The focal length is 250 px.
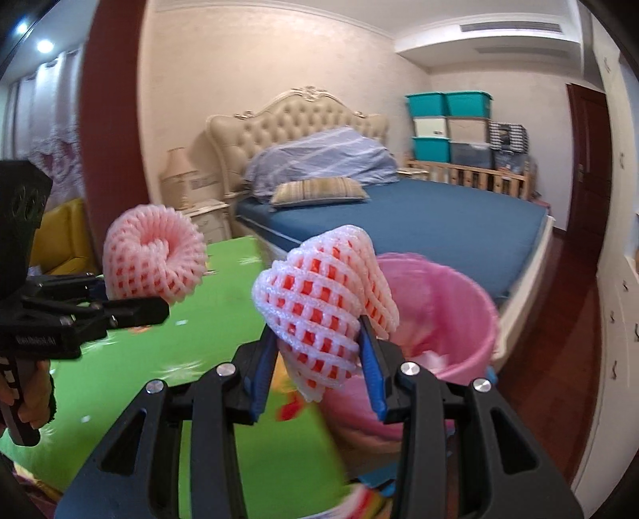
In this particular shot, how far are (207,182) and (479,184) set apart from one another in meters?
2.92

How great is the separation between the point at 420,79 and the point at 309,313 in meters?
4.39

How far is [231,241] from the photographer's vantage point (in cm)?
58.5

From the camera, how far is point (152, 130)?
1480mm

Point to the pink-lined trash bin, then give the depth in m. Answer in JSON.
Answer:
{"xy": [451, 315], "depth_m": 0.305}

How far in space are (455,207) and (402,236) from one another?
58.6cm

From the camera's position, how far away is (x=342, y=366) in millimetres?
99

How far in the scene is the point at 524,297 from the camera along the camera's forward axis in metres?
0.57

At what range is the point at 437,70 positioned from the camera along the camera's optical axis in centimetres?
282.5

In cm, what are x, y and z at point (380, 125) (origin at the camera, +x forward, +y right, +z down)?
(257.1, 75.1, -165.4)

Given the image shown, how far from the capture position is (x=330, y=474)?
0.422 feet

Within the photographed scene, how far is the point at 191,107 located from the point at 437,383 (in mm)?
2337

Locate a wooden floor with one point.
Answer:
[566,319]

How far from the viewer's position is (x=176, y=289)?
0.14 meters

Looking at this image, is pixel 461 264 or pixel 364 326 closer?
pixel 364 326

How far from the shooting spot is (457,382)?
0.546ft

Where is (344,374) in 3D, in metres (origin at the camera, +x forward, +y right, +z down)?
(0.101, 0.011, 0.049)

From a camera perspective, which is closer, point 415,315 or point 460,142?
point 415,315

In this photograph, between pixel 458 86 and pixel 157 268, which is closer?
pixel 157 268
